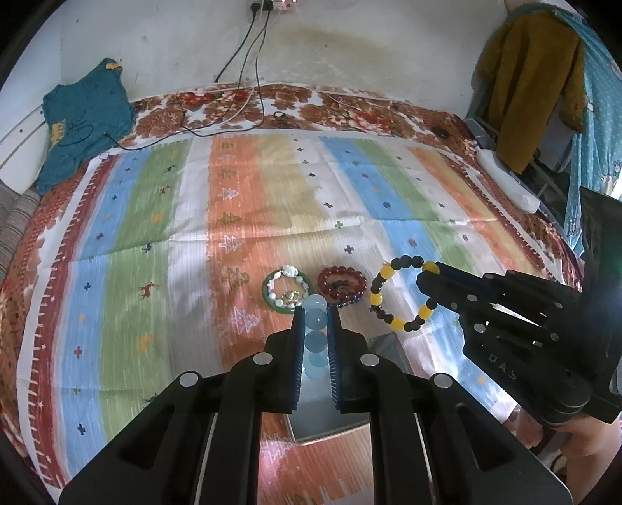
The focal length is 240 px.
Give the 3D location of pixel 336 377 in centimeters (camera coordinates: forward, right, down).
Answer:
(7.5, 0.7, 4.2)

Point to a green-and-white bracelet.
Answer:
(288, 291)

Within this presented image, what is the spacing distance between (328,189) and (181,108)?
65.3 cm

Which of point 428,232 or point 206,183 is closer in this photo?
point 206,183

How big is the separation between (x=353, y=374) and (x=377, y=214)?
44.1 cm

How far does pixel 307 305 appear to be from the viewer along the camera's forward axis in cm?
12.4

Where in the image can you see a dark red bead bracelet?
[342,282]

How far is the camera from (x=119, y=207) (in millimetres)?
364

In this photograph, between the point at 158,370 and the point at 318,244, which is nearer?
the point at 158,370

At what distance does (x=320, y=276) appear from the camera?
36.0cm

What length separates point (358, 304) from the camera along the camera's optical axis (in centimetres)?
34.5

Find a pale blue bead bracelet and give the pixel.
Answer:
(315,338)

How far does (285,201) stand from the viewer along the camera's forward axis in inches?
17.85

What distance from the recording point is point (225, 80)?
72.9cm

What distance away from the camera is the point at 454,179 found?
0.711 metres

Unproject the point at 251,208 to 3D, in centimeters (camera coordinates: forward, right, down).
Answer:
(42.6, -11.8, -8.8)

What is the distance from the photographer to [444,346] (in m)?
0.312

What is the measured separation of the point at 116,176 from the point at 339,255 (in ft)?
1.856

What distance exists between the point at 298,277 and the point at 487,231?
56.9 cm

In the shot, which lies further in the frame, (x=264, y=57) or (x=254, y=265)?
(x=264, y=57)
